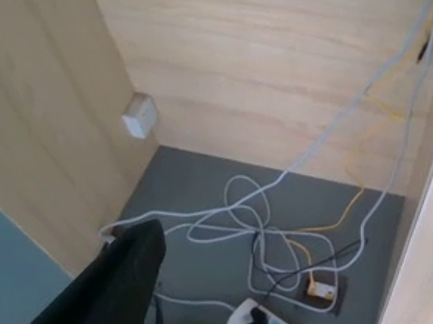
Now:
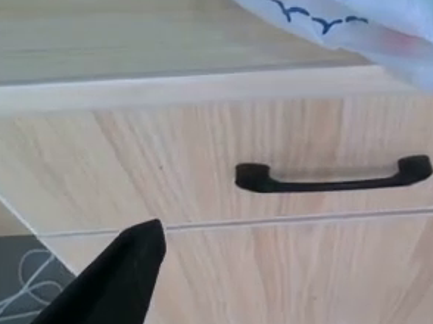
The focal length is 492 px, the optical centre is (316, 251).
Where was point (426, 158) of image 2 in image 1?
out of view
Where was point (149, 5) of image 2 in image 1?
out of view
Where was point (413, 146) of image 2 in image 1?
out of view
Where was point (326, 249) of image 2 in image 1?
out of view
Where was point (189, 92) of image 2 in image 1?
out of view
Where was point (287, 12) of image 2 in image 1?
out of view
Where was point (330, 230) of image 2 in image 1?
out of view
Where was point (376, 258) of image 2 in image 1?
out of view
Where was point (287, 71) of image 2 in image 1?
out of view
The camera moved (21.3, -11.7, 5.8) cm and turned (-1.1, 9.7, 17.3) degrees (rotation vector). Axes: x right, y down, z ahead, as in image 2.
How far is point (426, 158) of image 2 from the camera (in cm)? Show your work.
Same point in image 1: out of view, so can't triangulate
Estimated depth ≈ 32.2 cm
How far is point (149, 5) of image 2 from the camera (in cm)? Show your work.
Same point in image 1: out of view, so can't triangulate
Estimated depth ≈ 26.1 cm
